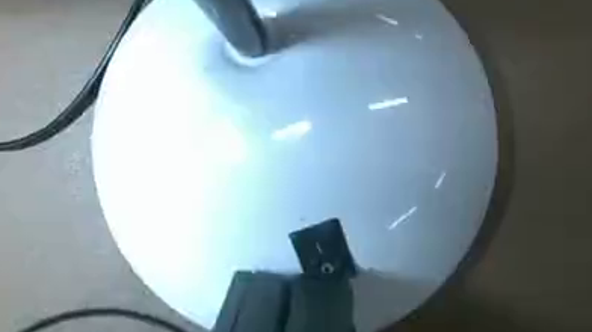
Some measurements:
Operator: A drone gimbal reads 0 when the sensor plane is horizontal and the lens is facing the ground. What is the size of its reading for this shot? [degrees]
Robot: 6
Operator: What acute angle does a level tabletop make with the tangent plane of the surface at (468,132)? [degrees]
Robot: 18
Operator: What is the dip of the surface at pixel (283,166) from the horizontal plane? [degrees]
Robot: 8
